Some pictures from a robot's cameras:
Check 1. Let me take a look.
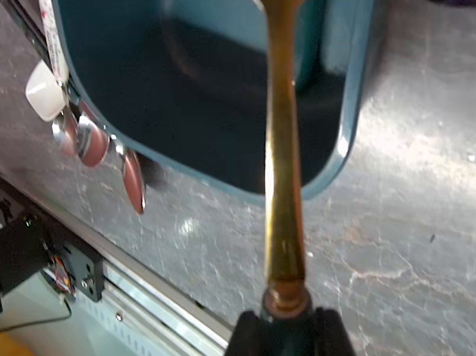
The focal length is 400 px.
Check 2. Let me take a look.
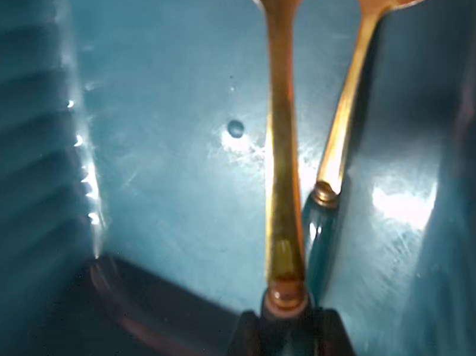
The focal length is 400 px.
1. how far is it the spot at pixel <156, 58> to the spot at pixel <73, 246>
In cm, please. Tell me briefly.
Just about 9.3 centimetres.
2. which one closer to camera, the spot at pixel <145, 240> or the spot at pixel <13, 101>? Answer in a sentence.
The spot at pixel <13, 101> is nearer.
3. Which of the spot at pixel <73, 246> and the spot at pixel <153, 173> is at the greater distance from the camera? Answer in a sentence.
It's the spot at pixel <73, 246>.
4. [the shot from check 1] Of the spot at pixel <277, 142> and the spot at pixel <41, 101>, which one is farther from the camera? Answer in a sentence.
The spot at pixel <41, 101> is deeper.
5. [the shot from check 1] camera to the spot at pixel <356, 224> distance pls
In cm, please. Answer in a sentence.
That's 24.0 centimetres.
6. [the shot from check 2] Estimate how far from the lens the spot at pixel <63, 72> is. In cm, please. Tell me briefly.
15.8 centimetres or so.
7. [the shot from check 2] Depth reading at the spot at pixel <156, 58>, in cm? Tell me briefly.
13.7 centimetres from the camera.
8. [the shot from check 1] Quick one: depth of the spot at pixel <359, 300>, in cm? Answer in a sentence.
I'd estimate 26.7 centimetres.
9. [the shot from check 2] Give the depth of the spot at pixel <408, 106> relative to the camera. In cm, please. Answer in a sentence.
It's roughly 10.7 centimetres from the lens.
